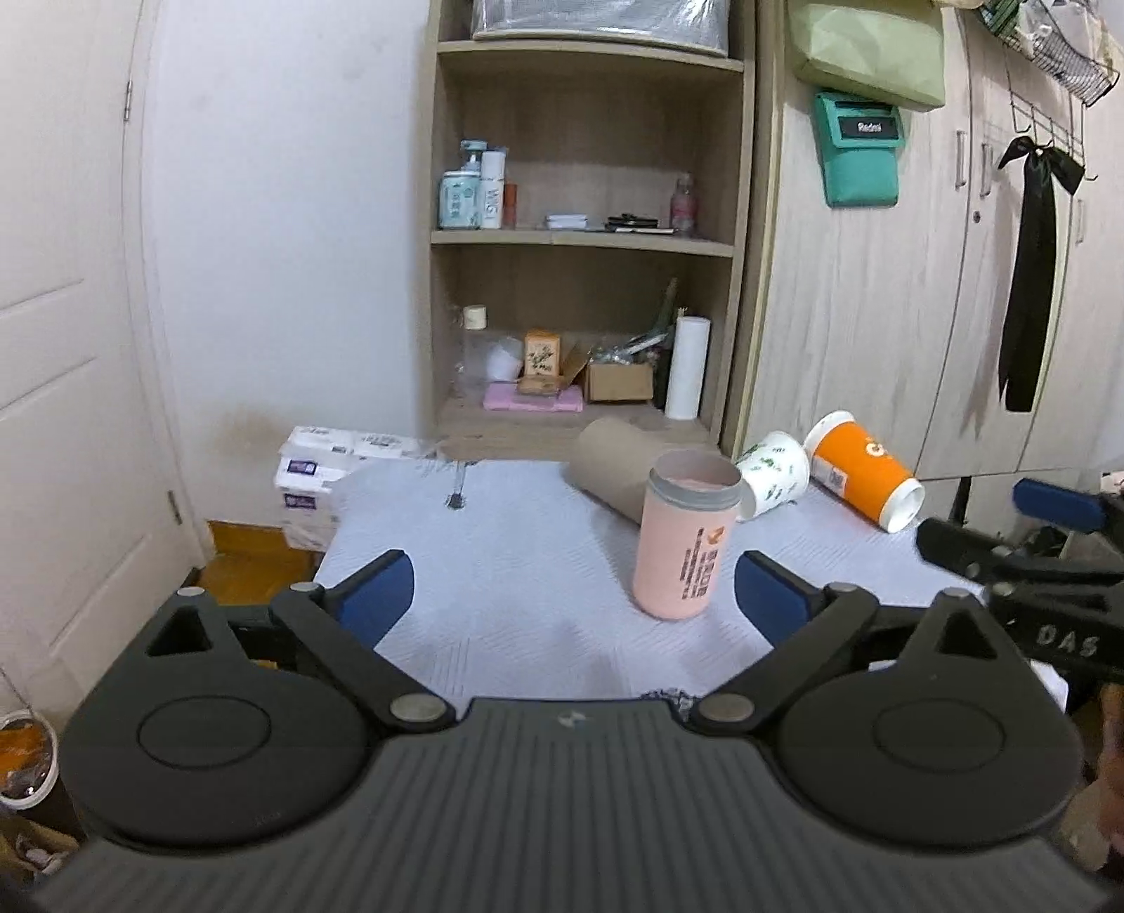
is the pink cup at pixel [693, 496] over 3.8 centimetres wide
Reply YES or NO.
YES.
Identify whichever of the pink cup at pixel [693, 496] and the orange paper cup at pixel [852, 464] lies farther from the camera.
The orange paper cup, I'd say.
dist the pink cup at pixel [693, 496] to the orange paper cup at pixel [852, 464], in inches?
Best guess: 11.4 inches.
